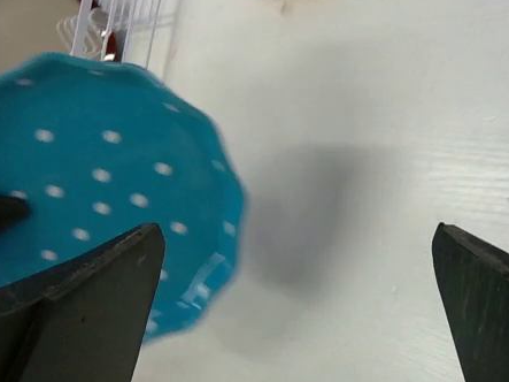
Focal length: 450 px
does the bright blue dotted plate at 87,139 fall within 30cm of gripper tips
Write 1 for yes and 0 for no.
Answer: 1
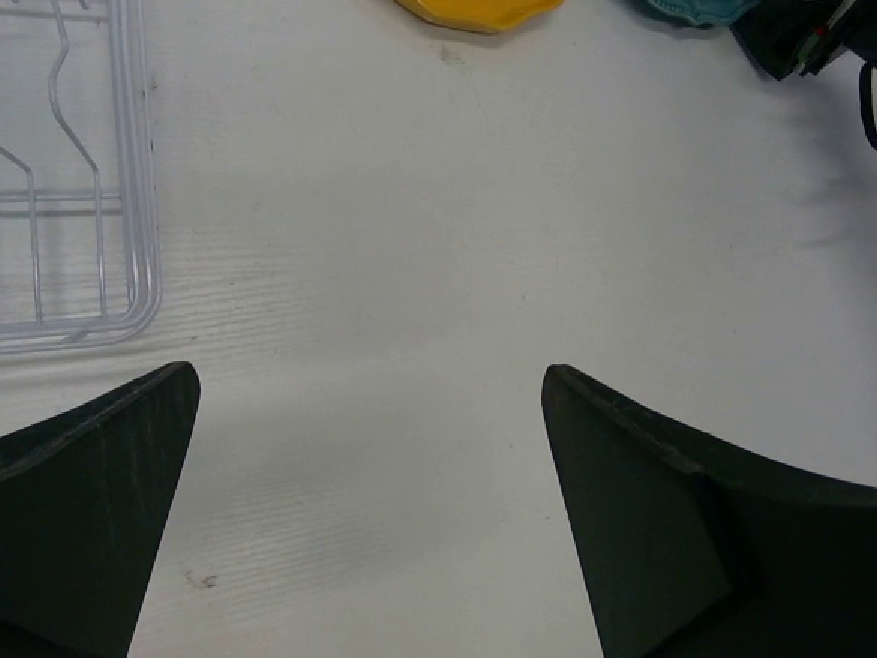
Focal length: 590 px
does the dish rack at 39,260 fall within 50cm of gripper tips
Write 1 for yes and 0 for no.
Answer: 1
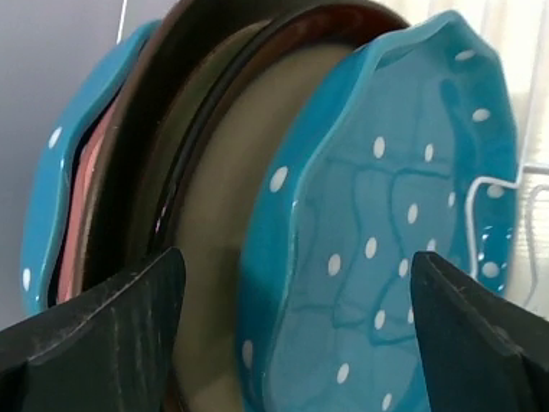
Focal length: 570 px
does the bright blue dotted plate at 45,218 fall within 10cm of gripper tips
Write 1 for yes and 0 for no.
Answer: 1
